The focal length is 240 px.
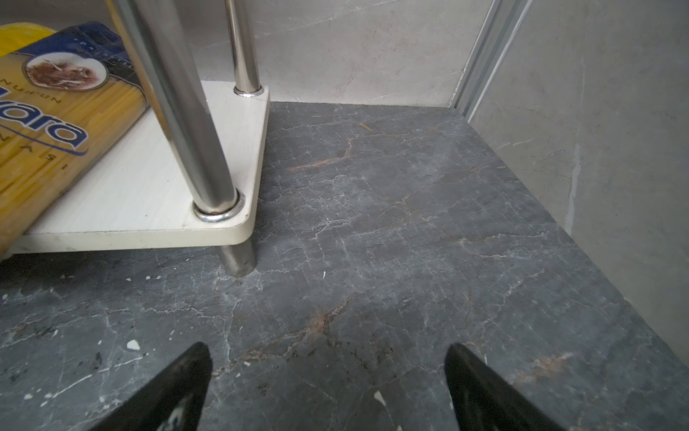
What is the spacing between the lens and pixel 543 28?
0.324m

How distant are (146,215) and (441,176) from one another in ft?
0.971

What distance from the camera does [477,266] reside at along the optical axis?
0.219m

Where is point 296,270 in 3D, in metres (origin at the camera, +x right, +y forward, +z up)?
(-0.028, 0.201, -0.043)

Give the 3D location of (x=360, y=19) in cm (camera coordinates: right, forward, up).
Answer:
(4.5, 35.8, 27.2)

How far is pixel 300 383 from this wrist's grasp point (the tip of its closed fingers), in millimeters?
78

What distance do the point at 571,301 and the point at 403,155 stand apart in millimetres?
214

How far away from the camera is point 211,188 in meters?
0.133

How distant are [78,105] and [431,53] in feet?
1.479

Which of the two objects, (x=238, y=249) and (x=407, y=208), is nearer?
(x=238, y=249)

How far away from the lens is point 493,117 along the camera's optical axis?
0.408 meters

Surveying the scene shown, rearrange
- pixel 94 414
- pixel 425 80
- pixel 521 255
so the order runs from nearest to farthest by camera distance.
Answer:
1. pixel 94 414
2. pixel 521 255
3. pixel 425 80

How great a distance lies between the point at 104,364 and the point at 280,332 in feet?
0.351

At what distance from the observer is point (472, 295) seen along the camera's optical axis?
200 mm

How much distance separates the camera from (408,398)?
15.2 centimetres

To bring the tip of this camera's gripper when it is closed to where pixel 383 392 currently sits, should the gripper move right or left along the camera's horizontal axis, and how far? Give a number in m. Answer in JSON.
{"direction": "right", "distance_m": 0.035}

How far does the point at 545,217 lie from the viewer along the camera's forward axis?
26.6 centimetres

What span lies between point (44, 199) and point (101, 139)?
5.5 cm

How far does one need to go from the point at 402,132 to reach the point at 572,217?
0.235 meters

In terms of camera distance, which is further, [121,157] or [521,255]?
[521,255]

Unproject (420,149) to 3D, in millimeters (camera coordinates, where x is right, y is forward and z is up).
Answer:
(125, 333, 85)

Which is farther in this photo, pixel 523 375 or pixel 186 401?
pixel 523 375

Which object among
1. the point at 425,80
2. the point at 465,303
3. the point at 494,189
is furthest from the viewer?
the point at 425,80

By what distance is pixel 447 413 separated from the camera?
0.486ft

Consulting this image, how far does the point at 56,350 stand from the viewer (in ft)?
0.501

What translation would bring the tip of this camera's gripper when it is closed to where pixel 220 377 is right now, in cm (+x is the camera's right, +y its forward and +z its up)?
(-6.7, 5.6, -4.4)

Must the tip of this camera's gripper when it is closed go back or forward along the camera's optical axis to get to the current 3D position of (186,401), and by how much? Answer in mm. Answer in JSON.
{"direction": "back", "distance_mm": 18}
